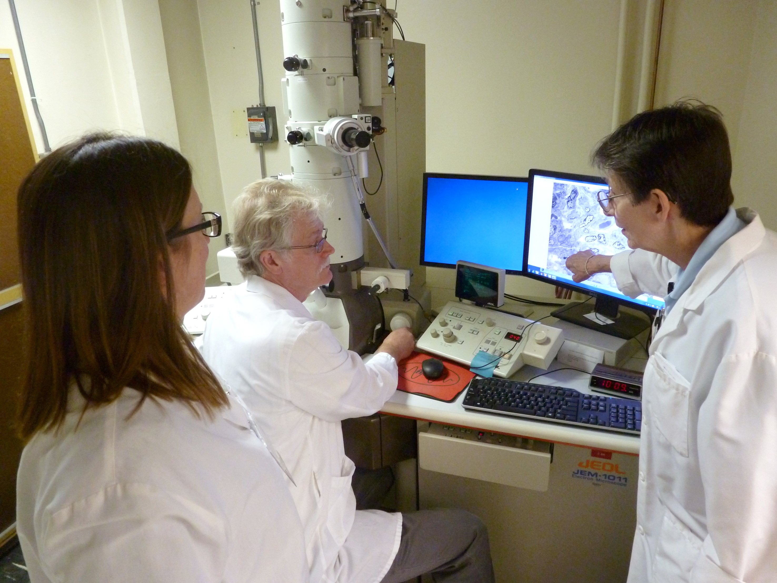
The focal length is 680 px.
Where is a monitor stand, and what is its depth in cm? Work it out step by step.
Pixel: (603, 318)
Edge pixels: (555, 310), (647, 326)
Size in pixels = √((647 - 555)² + (326 - 310)²) = 93 px
True size ≈ 25.0 cm
Distance = focal length × true size / size in pixels = 680 × 25.0 / 93 = 182.8 cm
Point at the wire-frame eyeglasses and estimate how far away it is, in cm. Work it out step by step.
Pixel: (308, 246)
Edge pixels: (278, 250), (325, 240)
Size in pixels = √((325 - 278)² + (250 - 240)²) = 48 px
True size ≈ 10.9 cm
Distance = focal length × true size / size in pixels = 680 × 10.9 / 48 = 154.4 cm
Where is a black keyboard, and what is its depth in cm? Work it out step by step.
Pixel: (554, 405)
Edge pixels: (467, 391), (641, 417)
Size in pixels = √((641 - 467)² + (417 - 391)²) = 176 px
True size ≈ 39.3 cm
Distance = focal length × true size / size in pixels = 680 × 39.3 / 176 = 151.8 cm
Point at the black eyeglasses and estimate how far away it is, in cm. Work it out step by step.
Pixel: (204, 226)
Edge pixels: (167, 238), (220, 221)
Size in pixels = √((220 - 167)² + (238 - 221)²) = 56 px
True size ≈ 9.0 cm
Distance = focal length × true size / size in pixels = 680 × 9.0 / 56 = 109.3 cm
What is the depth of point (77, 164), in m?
0.910
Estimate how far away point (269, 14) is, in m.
2.485
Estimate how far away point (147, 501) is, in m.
0.884
